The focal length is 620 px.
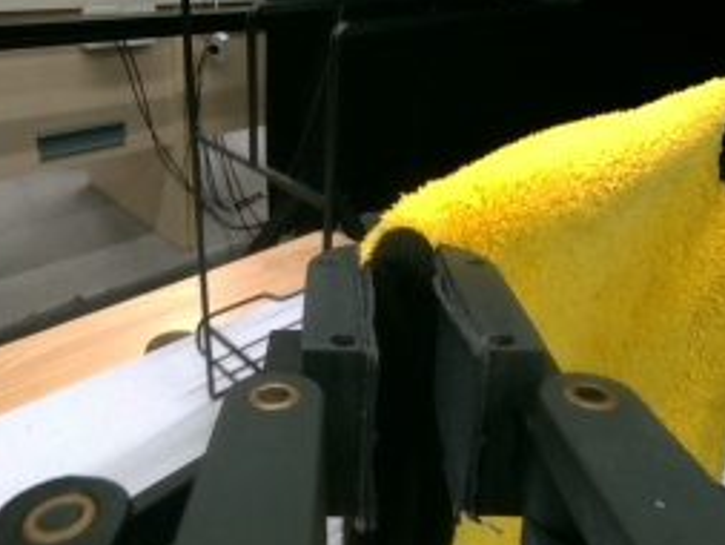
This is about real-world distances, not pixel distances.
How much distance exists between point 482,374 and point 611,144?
95 millimetres

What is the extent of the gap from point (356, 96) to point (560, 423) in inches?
59.68

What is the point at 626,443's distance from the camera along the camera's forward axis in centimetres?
6.3

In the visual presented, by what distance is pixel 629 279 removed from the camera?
16.3cm

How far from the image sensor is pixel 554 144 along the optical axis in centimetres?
14.2

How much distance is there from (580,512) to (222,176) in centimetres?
184.9

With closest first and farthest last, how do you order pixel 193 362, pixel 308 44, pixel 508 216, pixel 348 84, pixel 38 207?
pixel 508 216, pixel 193 362, pixel 308 44, pixel 348 84, pixel 38 207

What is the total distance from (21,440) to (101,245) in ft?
4.846

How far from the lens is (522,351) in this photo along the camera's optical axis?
0.238 ft

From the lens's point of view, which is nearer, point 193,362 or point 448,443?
point 448,443

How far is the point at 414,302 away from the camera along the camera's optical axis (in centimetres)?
9.7

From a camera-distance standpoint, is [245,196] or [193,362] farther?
[245,196]

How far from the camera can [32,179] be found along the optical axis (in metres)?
2.037

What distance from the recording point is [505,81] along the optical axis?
1291 mm

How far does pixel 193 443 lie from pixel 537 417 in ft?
1.169

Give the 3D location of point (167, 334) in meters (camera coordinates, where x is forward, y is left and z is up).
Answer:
(0.512, 0.163, -0.051)

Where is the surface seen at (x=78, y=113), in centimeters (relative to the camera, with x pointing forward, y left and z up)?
(138.7, 65.0, 36.5)

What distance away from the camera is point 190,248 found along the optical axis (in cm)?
177.6

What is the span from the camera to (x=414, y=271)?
0.327ft

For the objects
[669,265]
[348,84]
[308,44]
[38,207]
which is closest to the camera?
[669,265]

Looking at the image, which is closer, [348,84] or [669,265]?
[669,265]

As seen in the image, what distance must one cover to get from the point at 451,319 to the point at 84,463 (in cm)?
35.1

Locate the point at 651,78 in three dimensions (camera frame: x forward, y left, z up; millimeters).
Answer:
(1096, -502, 336)
